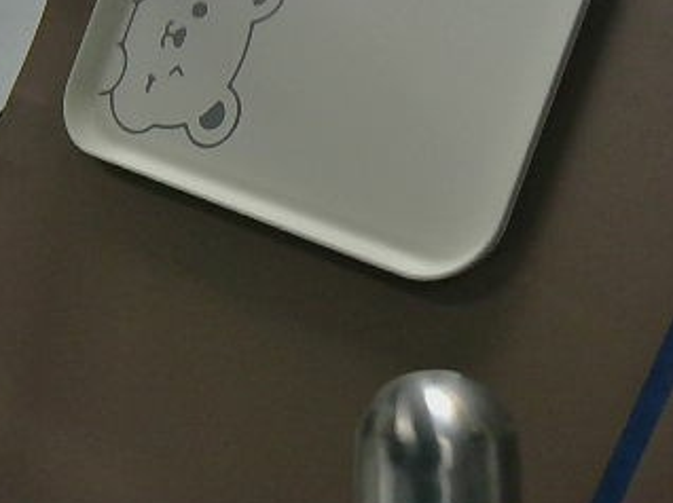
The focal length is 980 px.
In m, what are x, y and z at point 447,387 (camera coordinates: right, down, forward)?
(0.015, 0.018, 0.133)

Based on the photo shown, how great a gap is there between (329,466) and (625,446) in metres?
0.13

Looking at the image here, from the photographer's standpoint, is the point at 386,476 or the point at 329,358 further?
the point at 329,358

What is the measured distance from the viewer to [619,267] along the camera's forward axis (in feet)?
1.24

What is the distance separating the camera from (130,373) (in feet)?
1.63

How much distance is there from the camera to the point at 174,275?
19.46 inches

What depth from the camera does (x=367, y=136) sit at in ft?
1.48

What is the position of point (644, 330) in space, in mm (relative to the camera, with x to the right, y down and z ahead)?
(116, 30, 369)

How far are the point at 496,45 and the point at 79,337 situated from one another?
26.2cm

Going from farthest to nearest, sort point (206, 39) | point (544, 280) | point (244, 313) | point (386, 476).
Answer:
point (206, 39) > point (244, 313) > point (544, 280) > point (386, 476)

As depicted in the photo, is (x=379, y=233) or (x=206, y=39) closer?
(x=379, y=233)

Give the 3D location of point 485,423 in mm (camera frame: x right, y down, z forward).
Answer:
(20, 23, 129)

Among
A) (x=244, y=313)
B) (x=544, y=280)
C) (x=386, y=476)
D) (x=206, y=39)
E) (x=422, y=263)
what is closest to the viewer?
(x=386, y=476)

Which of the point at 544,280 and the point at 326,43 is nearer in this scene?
the point at 544,280

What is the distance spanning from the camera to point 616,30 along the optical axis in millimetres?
400

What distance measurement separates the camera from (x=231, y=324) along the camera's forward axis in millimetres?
470

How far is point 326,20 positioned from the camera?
47.9 cm

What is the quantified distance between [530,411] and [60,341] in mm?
264

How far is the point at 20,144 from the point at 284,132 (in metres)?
0.19

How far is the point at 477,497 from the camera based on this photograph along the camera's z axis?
0.410 feet

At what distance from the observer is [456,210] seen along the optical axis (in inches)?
16.44

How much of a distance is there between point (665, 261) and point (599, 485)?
8.8 cm

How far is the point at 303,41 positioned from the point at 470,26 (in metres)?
0.09
